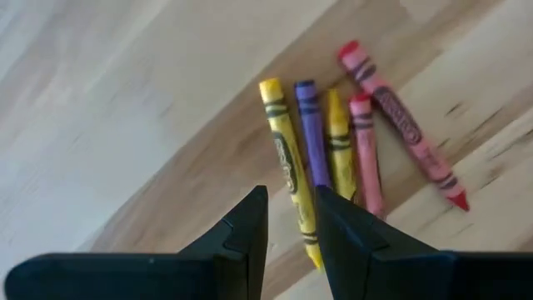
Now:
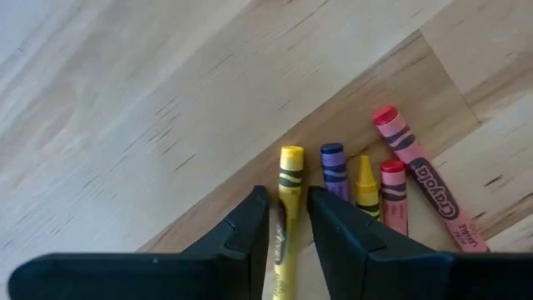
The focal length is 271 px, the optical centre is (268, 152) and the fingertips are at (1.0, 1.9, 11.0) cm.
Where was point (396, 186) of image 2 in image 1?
[363, 115]
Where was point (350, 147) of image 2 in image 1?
[321, 82]
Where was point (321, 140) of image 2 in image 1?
[293, 75]
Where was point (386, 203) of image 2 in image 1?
[356, 133]
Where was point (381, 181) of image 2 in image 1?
[350, 112]
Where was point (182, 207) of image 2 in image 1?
[169, 152]
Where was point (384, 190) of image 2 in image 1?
[353, 121]
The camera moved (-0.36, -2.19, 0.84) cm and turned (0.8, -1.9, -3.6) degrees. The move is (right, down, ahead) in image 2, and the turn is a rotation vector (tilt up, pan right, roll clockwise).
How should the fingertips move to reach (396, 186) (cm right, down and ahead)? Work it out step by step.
In image 1: (363, 115)
Lens distortion: small
Corrected for the turn = (363, 115) rotated by (-0.8, 1.9, 3.6) degrees = (375, 125)
Parallax in y = 125 - 186 = -61 px
Pixels from centre = 125 - 152 = -27 px
Depth = (focal length * move down - pixels from centre * move ahead) / parallax = (271 * (-2.19) - (-27) * 0.84) / (-61) = (-593.49 - (-22.68)) / (-61) = -570.81 / (-61) = 9.4 cm
Right of the camera = (x - centre x) * depth / focal length = (396 - 268) * 9.4 / 271 = 4.4 cm
Down from the camera = (y - centre y) * depth / focal length = (186 - 152) * 9.4 / 271 = 1.2 cm
From the fingertips = (right, down, depth) - fingertips = (4.4, 1.2, 9.4) - (1.0, 1.9, 11.0) = (3.4, -0.7, -1.6) cm
Between the fingers? maybe
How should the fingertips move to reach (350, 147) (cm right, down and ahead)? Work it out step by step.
In image 1: (321, 82)
Lens distortion: small
Corrected for the turn = (321, 82) rotated by (-0.8, 1.9, 3.6) degrees = (334, 89)
Parallax in y = 89 - 147 = -58 px
Pixels from centre = 89 - 152 = -63 px
Depth = (focal length * move down - pixels from centre * move ahead) / parallax = (271 * (-2.19) - (-63) * 0.84) / (-58) = (-593.49 - (-52.92)) / (-58) = -540.57 / (-58) = 9.3 cm
Right of the camera = (x - centre x) * depth / focal length = (350 - 268) * 9.3 / 271 = 2.8 cm
Down from the camera = (y - centre y) * depth / focal length = (147 - 152) * 9.3 / 271 = -0.2 cm
From the fingertips = (right, down, depth) - fingertips = (2.8, -0.2, 9.3) - (1.0, 1.9, 11.0) = (1.8, -2.1, -1.7) cm
Between the fingers? no
